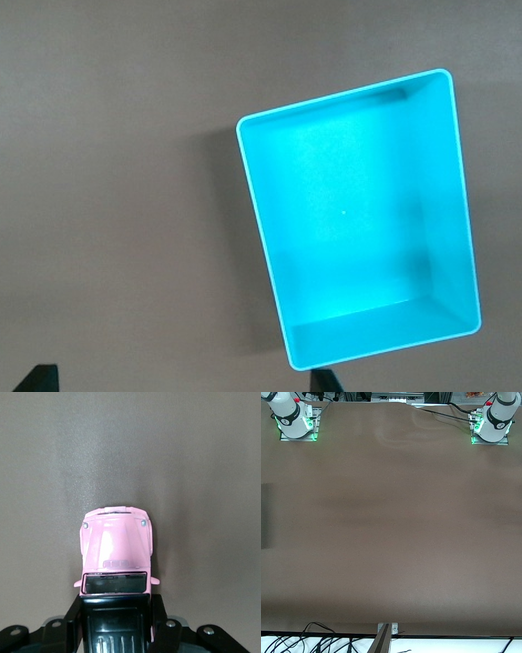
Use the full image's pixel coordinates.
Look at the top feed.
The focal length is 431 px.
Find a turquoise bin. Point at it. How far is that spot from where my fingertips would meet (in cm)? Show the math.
Where the fingertips would meet: pixel (188, 376), depth ≈ 16.4 cm
Turquoise bin: pixel (347, 219), depth ≈ 59.4 cm
Ahead = object depth − fingertip depth = 59.4 − 16.4 = 43.0 cm
Right of the fingertips ≈ 19.2 cm
Down from the fingertips ≈ -6.1 cm
Straight-line distance = √(ahead² + right² + down²) = √(43.0² + 19.2² + (-6.1)²) = 47.5 cm
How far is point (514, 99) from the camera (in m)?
0.56
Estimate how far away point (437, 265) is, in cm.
58.5
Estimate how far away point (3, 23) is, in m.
0.55
